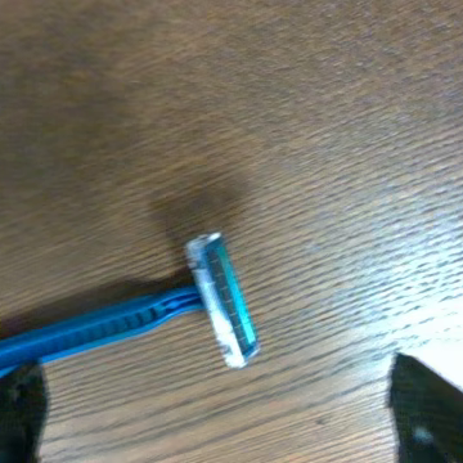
how far from the blue razor are the gripper tips right now
In millimetres, please. No need to be exact.

53 mm.

